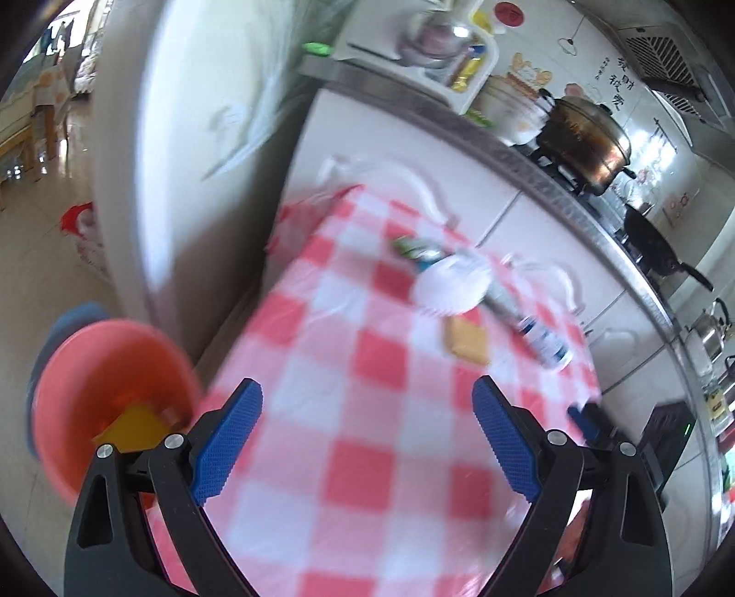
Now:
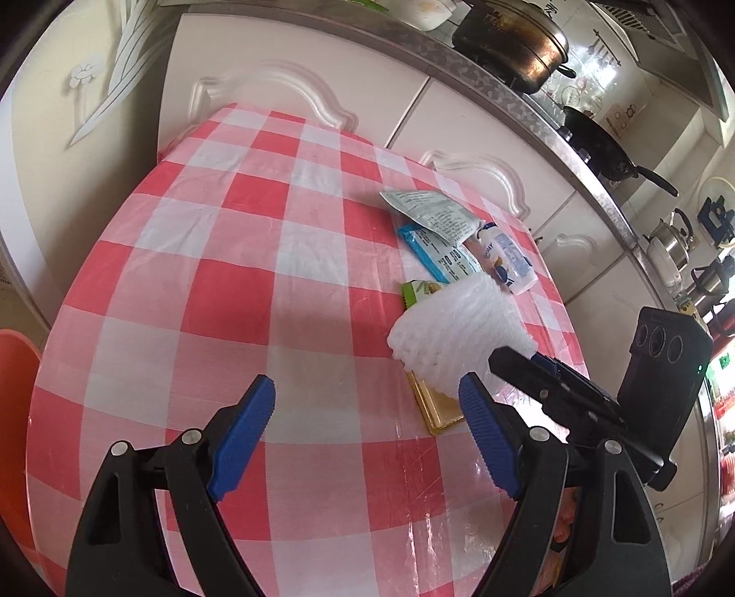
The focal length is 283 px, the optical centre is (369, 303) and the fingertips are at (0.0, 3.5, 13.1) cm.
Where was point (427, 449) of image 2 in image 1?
[463, 477]
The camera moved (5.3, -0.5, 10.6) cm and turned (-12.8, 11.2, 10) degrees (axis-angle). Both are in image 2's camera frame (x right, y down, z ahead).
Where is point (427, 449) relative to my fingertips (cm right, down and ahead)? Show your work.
Match in image 1: (463, 477)
Lens distortion: too large to triangulate
Depth by eye: about 16.8 cm
Right of the camera: about 3.9 cm
Down from the camera: about 9.7 cm
From the fingertips = (right, down, depth) - fingertips = (3.9, 9.7, 16.8) - (0.0, 3.5, 13.1) = (3.9, 6.2, 3.7) cm
If I closed now, would that point be between the fingertips? no
